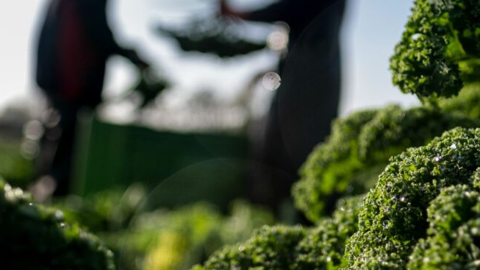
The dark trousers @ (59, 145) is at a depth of 4.3 metres.
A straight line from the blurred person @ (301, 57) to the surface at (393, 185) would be 2.0 metres long.
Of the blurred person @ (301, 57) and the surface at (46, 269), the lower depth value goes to the surface at (46, 269).
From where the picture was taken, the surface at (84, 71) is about 4.3 metres away.
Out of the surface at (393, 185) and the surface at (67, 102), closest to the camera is the surface at (393, 185).
